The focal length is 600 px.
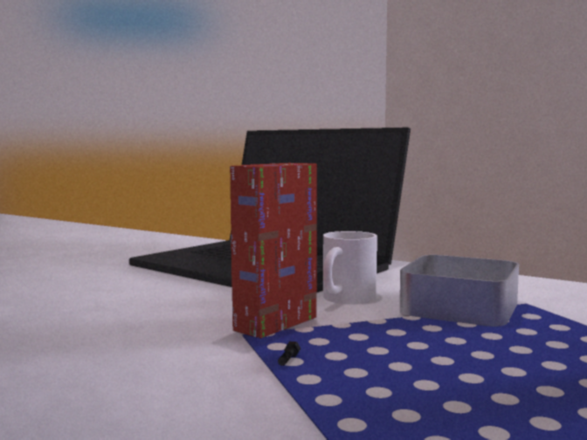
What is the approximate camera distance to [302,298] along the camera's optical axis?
2.106 feet

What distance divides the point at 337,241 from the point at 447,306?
0.497 feet

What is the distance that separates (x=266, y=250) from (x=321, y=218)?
1.392 feet

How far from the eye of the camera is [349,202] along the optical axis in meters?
0.977

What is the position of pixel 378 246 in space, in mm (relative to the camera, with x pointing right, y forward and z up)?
(132, 931, -41)

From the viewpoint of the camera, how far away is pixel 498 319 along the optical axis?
0.632 meters

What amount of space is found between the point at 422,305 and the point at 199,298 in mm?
278

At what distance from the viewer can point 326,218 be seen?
1.002 meters

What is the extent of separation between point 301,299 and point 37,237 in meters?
0.822

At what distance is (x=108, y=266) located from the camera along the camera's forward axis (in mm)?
952

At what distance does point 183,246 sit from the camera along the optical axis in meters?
1.133

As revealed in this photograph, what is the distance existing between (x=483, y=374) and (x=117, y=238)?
2.946ft

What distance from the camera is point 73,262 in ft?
3.240

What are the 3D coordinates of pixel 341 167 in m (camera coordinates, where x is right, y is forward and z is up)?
(0.079, 0.998, 0.088)

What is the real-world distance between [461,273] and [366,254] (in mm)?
133

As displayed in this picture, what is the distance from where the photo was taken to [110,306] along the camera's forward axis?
0.719m

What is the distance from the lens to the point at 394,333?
2.007 feet

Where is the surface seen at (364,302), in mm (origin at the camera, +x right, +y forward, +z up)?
(87, 732, -101)
